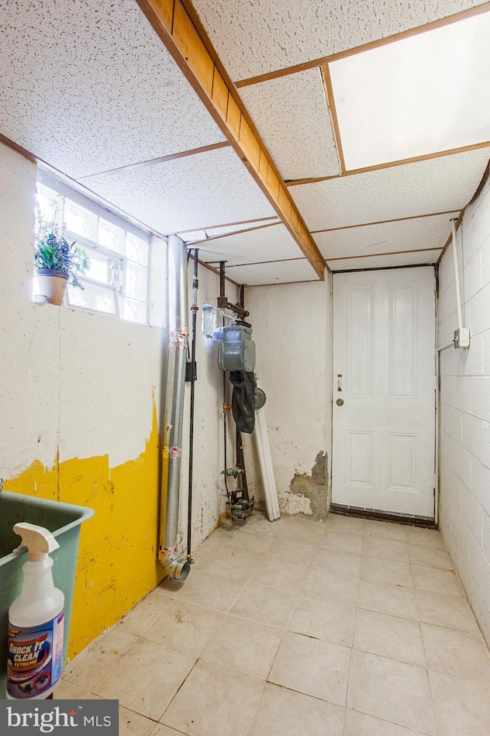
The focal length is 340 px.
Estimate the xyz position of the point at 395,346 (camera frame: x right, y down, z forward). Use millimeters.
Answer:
(1384, -202, 3107)

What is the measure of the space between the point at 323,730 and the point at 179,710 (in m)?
0.53

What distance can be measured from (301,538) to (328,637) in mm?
1007

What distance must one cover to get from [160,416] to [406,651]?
1.70m

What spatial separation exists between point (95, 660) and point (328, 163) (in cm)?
243

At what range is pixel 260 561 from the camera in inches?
91.5

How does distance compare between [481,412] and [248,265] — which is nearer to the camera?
[481,412]

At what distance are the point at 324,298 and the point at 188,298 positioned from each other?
53.7 inches

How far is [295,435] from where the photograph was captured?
10.4ft

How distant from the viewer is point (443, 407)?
9.21ft

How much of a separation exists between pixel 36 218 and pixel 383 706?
2.37 m

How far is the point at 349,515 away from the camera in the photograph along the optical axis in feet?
10.3

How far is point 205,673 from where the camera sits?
4.74ft

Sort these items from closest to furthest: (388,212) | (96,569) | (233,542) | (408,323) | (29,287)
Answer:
(29,287)
(96,569)
(388,212)
(233,542)
(408,323)

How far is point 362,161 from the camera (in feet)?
4.96

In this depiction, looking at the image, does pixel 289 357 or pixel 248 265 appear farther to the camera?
pixel 289 357

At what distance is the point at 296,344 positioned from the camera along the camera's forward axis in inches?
125

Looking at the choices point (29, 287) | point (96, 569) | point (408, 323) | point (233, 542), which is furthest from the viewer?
point (408, 323)

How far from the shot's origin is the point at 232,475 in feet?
9.75

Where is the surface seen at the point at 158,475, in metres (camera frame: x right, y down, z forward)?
(-0.52, 0.65, 2.05)

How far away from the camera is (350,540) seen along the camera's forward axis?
2.65 meters

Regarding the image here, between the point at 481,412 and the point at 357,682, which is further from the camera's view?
the point at 481,412

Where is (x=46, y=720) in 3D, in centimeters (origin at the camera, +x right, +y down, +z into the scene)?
(-46, 81, 78)
